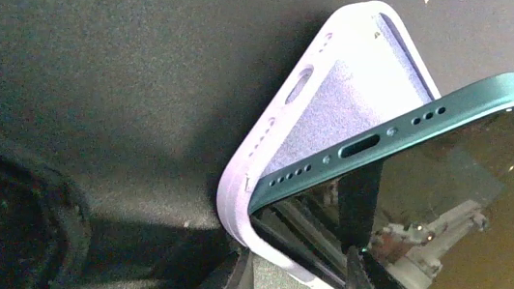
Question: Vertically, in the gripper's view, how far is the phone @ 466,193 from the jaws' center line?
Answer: 25 millimetres up

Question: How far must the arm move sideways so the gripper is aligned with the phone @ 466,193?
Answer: 37 millimetres to the right

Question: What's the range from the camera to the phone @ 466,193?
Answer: 84 millimetres

